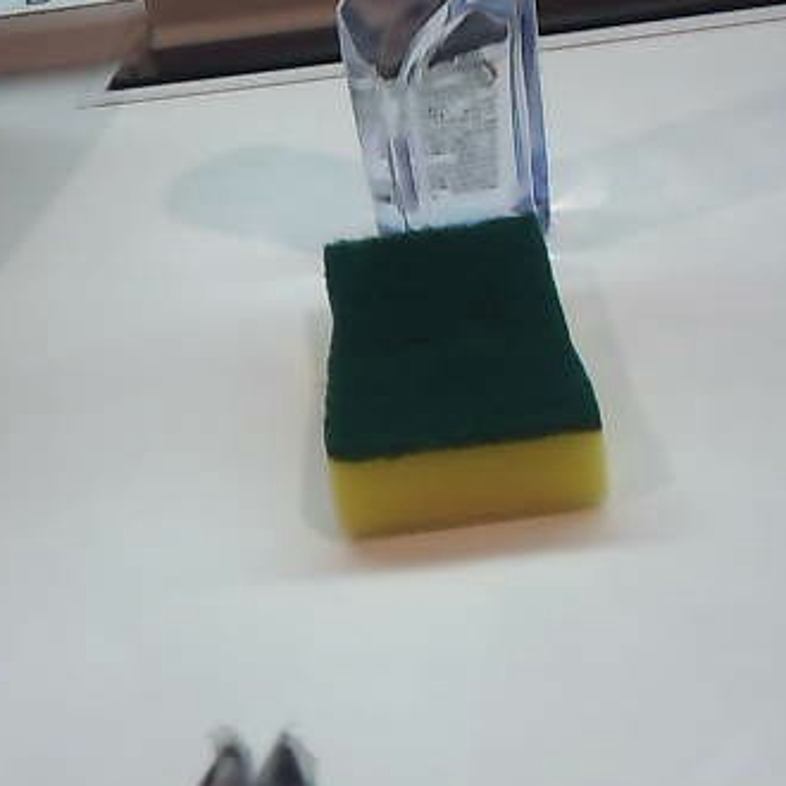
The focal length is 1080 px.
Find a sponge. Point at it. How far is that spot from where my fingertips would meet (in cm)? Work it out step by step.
Where the fingertips would meet: at (264, 756), depth ≈ 9.6 cm
Sponge: at (460, 398), depth ≈ 27.7 cm
Ahead = object depth − fingertip depth = 27.7 − 9.6 = 18.1 cm
Right of the fingertips ≈ 3.3 cm
Down from the fingertips ≈ -2.1 cm
Straight-line distance = √(ahead² + right² + down²) = √(18.1² + 3.3² + (-2.1)²) = 18.5 cm
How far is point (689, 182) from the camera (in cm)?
39.5
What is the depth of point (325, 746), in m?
0.234
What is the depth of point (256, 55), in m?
0.573
